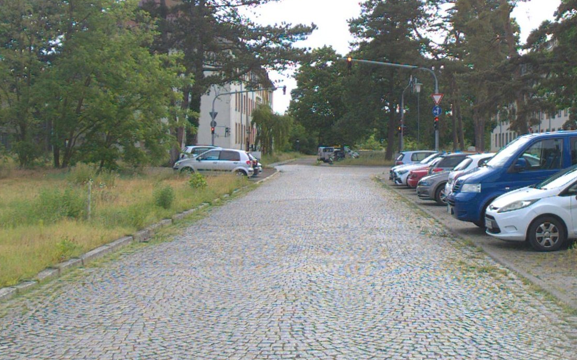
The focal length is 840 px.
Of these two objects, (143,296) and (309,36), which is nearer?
(143,296)

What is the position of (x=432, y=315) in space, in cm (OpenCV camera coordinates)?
(137, 123, 795)

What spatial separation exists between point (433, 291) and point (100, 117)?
29307 millimetres

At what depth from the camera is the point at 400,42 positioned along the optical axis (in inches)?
3057

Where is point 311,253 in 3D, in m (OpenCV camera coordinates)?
(0.35, 1.07, 12.80)

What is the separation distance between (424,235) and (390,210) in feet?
19.4

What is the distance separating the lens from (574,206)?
13634mm

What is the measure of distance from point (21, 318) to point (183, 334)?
81.7 inches

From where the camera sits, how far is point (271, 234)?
15.5 m

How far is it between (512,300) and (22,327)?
4.98 metres

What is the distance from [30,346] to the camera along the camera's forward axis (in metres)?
6.98

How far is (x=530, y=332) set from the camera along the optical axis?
290 inches

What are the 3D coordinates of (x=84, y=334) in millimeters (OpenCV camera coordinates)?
(-1743, 1258, 7360)

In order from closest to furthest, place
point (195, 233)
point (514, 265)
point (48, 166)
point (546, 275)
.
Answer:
1. point (546, 275)
2. point (514, 265)
3. point (195, 233)
4. point (48, 166)

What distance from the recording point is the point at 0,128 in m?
36.9

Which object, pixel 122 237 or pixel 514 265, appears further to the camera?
pixel 122 237

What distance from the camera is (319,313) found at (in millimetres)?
7900

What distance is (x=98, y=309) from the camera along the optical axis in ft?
28.4

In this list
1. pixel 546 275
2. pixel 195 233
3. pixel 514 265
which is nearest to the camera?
pixel 546 275

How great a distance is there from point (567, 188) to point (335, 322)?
297 inches

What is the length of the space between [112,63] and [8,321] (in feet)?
96.9

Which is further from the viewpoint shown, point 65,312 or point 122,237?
point 122,237

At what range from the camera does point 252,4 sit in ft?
198
